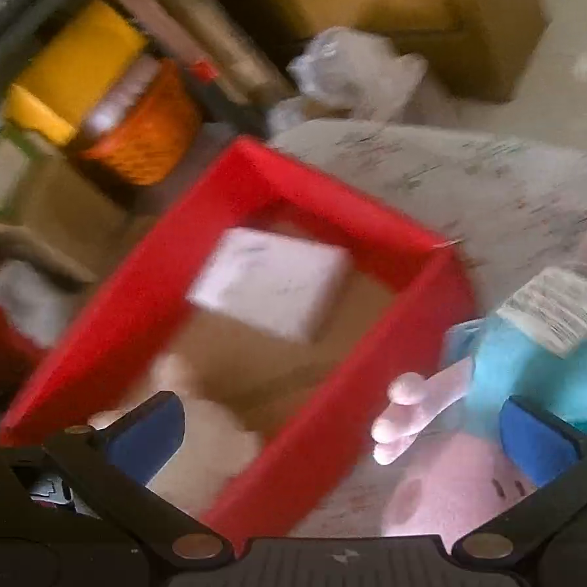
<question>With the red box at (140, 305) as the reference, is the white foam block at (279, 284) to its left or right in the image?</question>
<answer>right</answer>
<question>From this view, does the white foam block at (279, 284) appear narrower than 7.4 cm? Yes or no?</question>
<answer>yes</answer>
